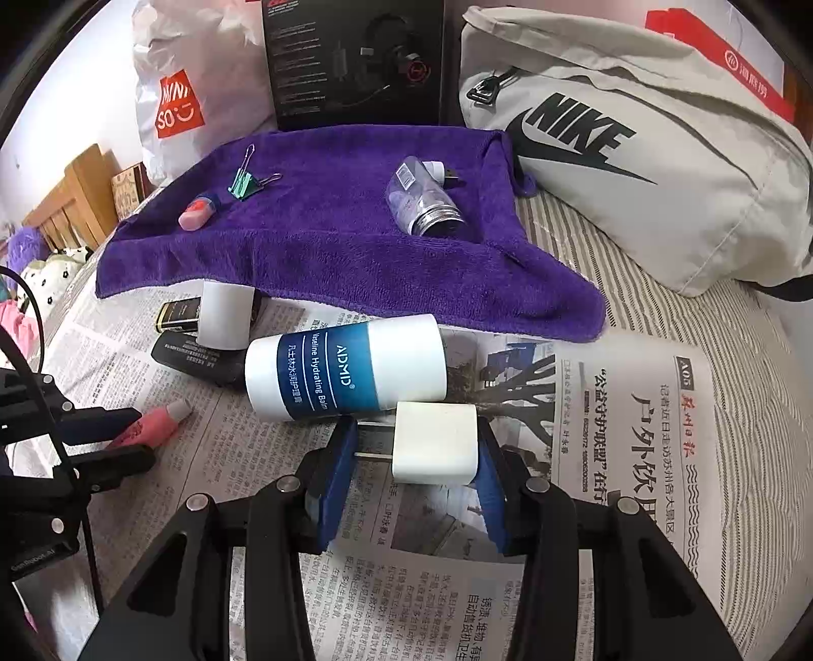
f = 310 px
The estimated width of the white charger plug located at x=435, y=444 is 2.8 centimeters.
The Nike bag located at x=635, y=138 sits 14.0 centimeters from the camera.
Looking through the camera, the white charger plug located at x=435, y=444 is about 9.9 centimeters away.
